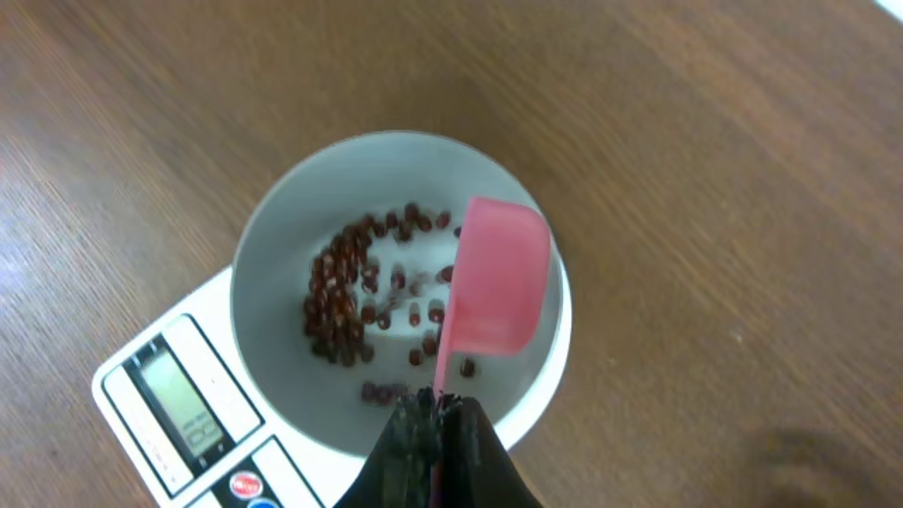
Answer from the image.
Depth-wise, along the approach, the pink scoop lies in front of the fingers by 3 centimeters.
In this image, the scale at column 217, row 453 sits on the gripper's left.
Looking down the gripper's axis, the fingertips are behind the scale at column 217, row 453 by 8 centimeters.
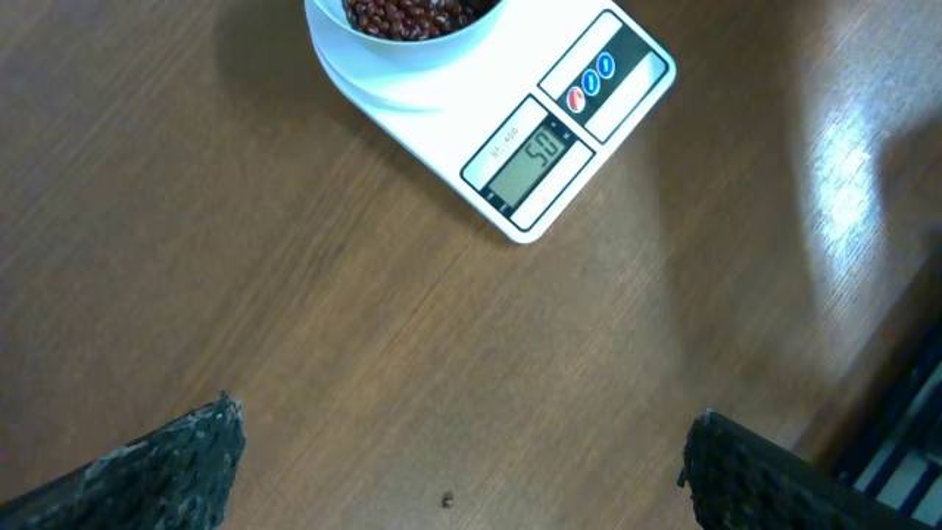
Depth-wise, along the approach, the scale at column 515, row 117 lies in front of the fingers by 23 centimeters.
In this image, the scale sits on the gripper's right.
